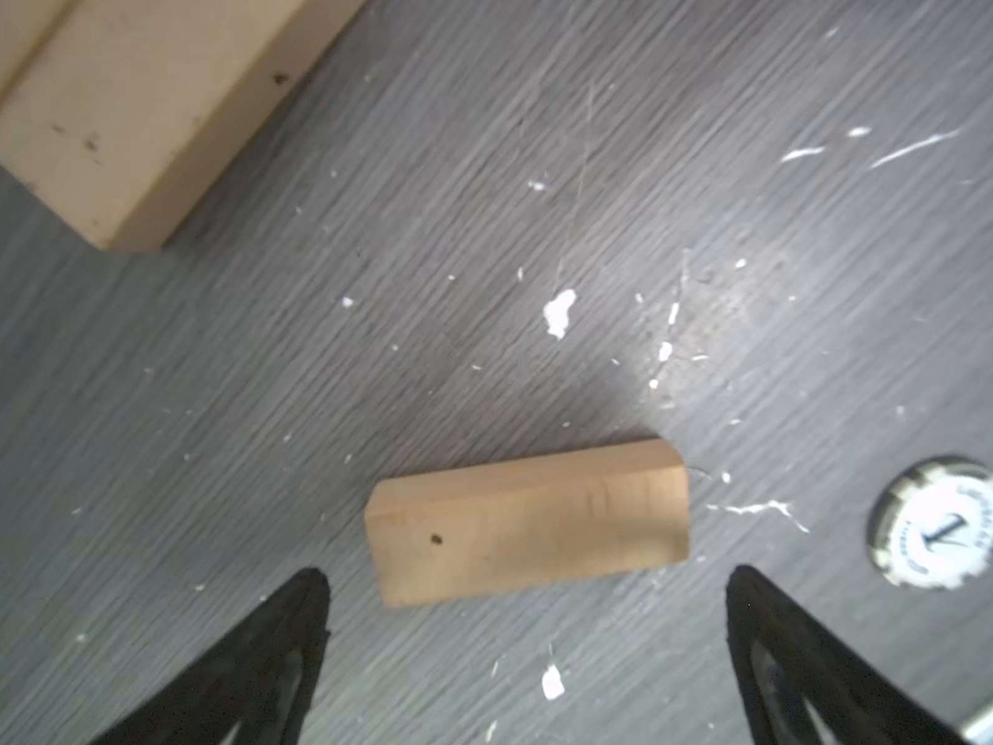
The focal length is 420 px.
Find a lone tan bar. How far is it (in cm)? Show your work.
Pixel: (528, 522)
Opposite edges: (369, 548), (690, 495)
Apparent span = √((690 - 369)² + (548 - 495)²) = 325 px
Real span ≈ 7.5 cm
Depth = focal length · real span / apparent span = 420 · 7.5 / 325 = 9.7 cm
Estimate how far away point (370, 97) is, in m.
0.087
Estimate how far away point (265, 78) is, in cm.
7.6
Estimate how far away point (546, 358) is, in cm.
10.3
